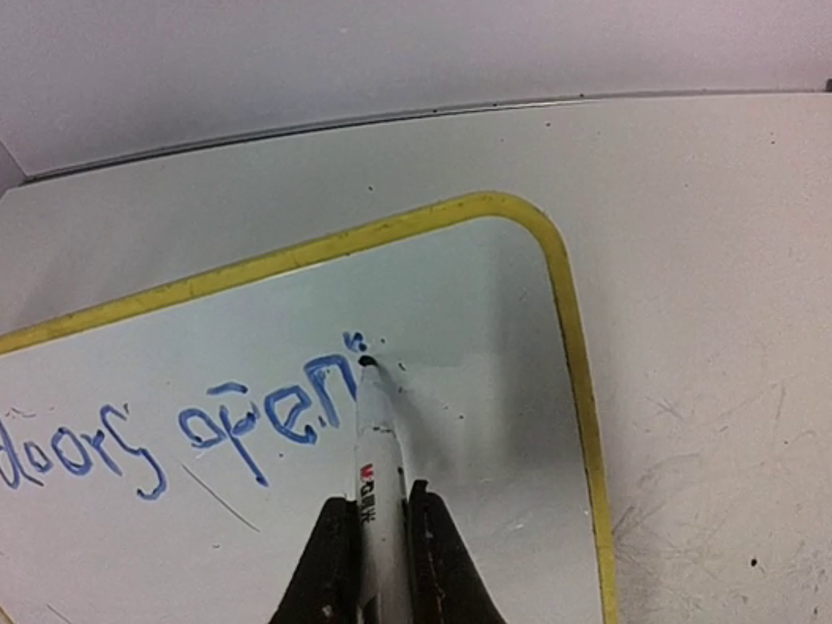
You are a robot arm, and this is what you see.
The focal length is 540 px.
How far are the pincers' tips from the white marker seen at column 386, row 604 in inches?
1.3
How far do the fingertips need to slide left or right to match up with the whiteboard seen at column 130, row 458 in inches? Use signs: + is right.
-3.3
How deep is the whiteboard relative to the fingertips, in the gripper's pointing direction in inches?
2.0
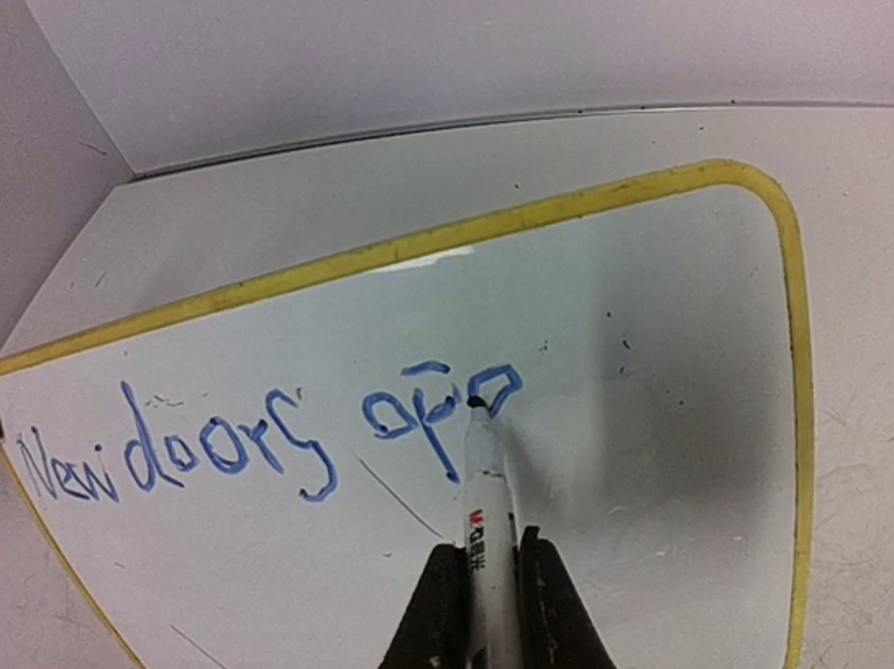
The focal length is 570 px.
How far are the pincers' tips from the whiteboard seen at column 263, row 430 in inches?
3.5
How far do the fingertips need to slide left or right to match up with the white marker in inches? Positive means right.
-0.1
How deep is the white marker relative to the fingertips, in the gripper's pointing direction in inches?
0.5
